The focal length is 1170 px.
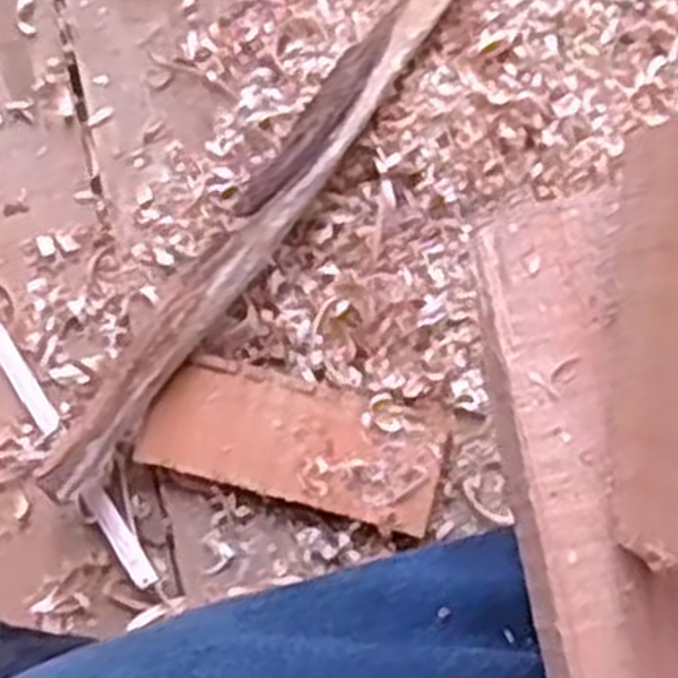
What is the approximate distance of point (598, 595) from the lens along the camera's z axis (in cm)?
28.5

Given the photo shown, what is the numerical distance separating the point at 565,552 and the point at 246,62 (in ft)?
0.92

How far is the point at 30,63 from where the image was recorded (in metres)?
0.49

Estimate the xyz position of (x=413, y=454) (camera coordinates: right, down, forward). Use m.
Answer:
(0.030, 0.045, 0.465)

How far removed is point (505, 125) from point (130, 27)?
16.4 centimetres

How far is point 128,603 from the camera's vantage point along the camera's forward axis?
1.537ft

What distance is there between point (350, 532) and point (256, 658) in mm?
178

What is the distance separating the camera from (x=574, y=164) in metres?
0.48

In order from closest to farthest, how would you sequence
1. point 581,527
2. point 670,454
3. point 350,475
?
point 670,454 < point 581,527 < point 350,475

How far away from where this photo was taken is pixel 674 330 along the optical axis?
0.26m

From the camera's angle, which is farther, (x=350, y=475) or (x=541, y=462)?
(x=350, y=475)

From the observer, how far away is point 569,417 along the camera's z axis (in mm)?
291

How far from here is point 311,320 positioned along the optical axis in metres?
0.48

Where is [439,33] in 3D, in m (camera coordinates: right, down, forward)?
(0.042, -0.129, 0.485)

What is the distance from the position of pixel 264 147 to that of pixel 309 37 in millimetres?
52

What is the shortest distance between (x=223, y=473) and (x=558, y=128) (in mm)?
197

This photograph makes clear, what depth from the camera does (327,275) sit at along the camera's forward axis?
1.576ft

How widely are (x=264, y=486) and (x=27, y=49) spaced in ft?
0.68

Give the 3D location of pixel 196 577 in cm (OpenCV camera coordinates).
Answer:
(-5.6, 9.4, 47.3)

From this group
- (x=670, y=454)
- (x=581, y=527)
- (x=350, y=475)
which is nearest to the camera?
(x=670, y=454)

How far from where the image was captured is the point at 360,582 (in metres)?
0.33
